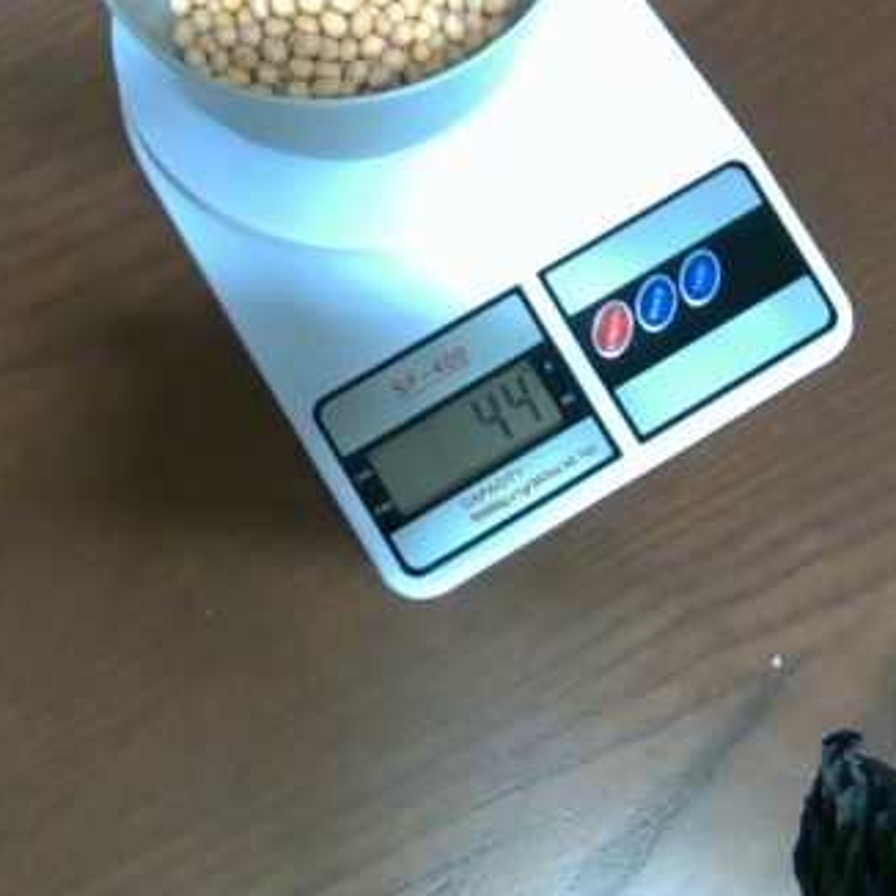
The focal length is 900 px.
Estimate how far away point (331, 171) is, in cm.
23.4
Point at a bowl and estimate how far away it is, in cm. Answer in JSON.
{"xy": [377, 122], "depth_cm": 20.5}
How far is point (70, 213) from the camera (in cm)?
28.0
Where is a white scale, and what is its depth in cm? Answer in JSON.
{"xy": [526, 295], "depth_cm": 24.6}
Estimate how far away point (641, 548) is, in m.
0.254
